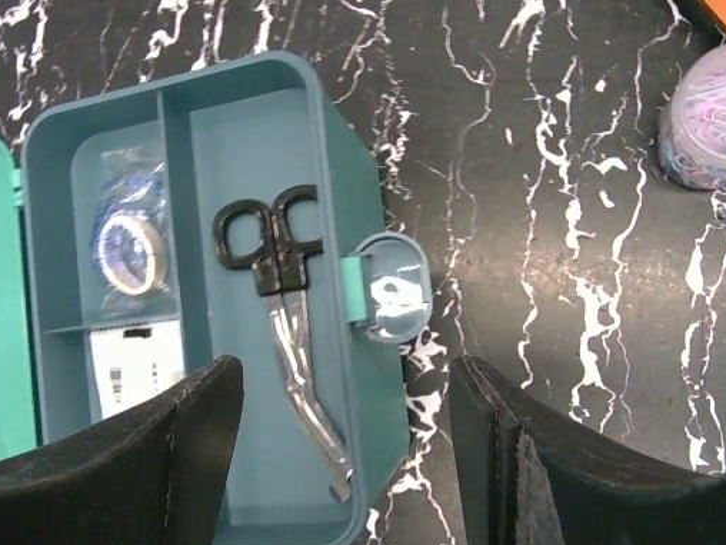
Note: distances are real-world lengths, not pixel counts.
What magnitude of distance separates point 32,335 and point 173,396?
0.223m

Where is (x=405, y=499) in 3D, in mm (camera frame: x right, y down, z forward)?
(26, 142, 343)

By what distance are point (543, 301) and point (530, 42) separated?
158 mm

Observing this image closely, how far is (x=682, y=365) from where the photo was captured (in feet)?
1.012

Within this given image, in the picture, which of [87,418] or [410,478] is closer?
[87,418]

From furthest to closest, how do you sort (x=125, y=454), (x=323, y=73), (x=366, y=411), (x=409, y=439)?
(x=323, y=73) > (x=409, y=439) > (x=366, y=411) > (x=125, y=454)

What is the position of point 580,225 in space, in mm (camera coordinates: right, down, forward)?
(128, -28, 329)

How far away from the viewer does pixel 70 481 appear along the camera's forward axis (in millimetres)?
64

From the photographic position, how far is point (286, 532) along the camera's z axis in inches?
9.46

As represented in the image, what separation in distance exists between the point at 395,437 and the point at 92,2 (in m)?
0.391

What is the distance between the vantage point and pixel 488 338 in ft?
1.109

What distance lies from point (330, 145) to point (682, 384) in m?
0.235

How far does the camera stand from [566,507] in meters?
0.064

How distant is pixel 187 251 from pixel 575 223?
21.8 centimetres

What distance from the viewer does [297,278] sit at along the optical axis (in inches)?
10.23

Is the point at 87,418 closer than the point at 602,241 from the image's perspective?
Yes

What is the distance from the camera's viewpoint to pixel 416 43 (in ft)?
1.199

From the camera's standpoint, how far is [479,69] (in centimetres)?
35.3

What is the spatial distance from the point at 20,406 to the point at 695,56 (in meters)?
0.412

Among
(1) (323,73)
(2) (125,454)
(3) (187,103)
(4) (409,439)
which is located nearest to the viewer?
(2) (125,454)

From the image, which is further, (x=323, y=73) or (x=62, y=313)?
(x=323, y=73)

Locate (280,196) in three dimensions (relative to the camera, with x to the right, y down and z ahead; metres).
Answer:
(-0.038, -0.035, 0.267)

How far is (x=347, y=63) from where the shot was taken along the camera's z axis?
14.83 inches
